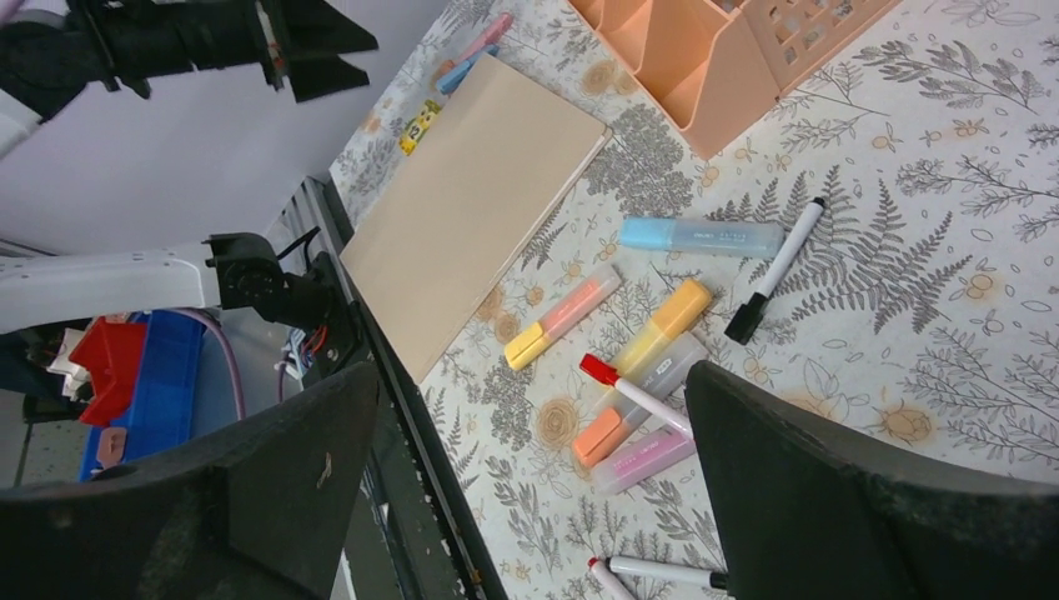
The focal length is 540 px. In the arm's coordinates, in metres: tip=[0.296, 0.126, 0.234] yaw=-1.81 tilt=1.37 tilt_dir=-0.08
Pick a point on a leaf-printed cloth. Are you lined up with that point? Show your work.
Leaf-printed cloth: at (906, 343)
Where the gripper would land, going straight down: (779, 468)
Error right in the image ≈ 0.078 m
Error up in the image ≈ 0.058 m
Image right, in the arm's axes = (cos(yaw), sin(yaw)) = (cos(-1.81), sin(-1.81)) = (-0.237, -0.972)
Image up, in the arm's axes = (-sin(yaw), cos(yaw)) = (0.972, -0.237)
Move = error right × image right + error up × image up = 0.078 × (-0.237, -0.972) + 0.058 × (0.972, -0.237) = (0.038, -0.090) m
New position = tip + move = (0.296, 0.126) + (0.038, -0.090) = (0.334, 0.036) m
Distance to move = √(0.038² + (-0.090)²) = 0.098 m
Lined up (within 0.02 m)? 0.098 ≥ 0.02, so no
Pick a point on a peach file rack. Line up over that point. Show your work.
Peach file rack: at (718, 55)
Where the gripper would land, going straight down: (779, 468)
Error right in the image ≈ 0.032 m, after correcting for the viewing angle (in raw pixels, the point is left of the landing spot)
Error up in the image ≈ 0.241 m
Image right, in the arm's axes = (cos(yaw), sin(yaw)) = (cos(-1.81), sin(-1.81)) = (-0.237, -0.972)
Image up, in the arm's axes = (-sin(yaw), cos(yaw)) = (0.972, -0.237)
Move = error right × image right + error up × image up = 0.032 × (-0.237, -0.972) + 0.241 × (0.972, -0.237) = (0.227, -0.088) m
New position = tip + move = (0.296, 0.126) + (0.227, -0.088) = (0.523, 0.038) m
Distance to move = √(0.227² + (-0.088)²) = 0.243 m
Lined up before the move (within 0.02 m)? 0.243 ≥ 0.02, so no
